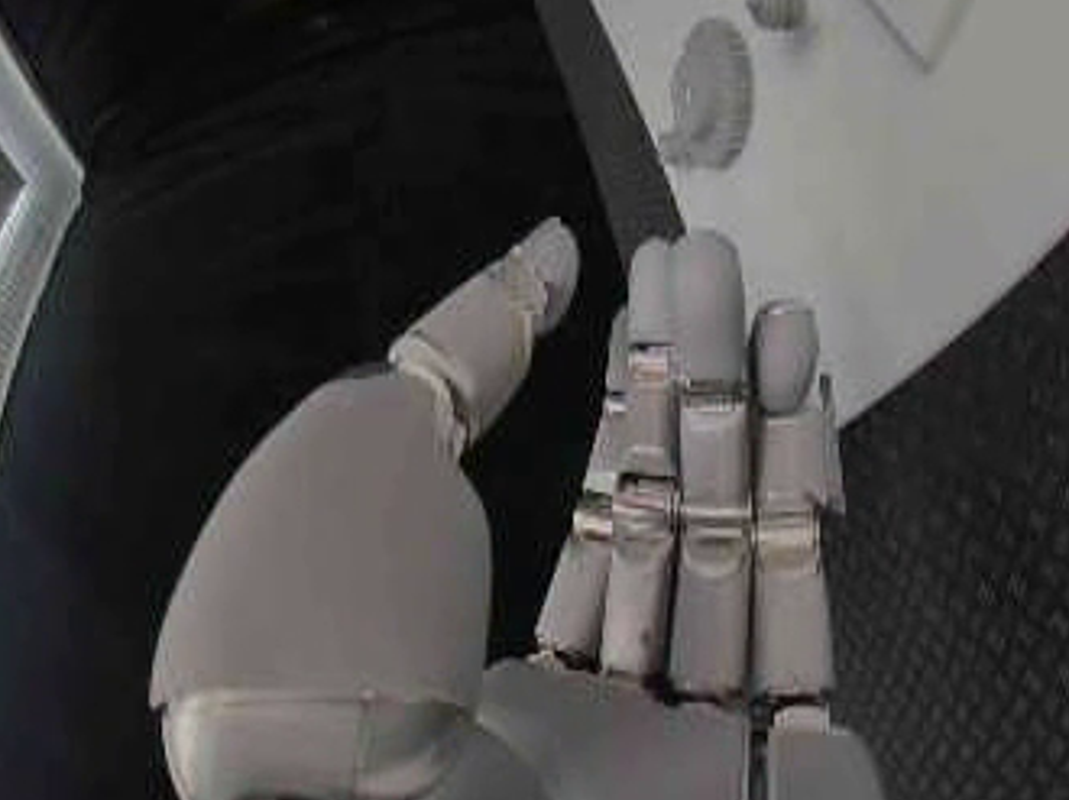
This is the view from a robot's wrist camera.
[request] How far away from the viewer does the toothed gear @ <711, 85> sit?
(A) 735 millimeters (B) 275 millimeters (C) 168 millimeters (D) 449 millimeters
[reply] (C)
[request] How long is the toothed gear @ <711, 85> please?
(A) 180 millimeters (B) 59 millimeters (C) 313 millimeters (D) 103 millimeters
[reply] (B)
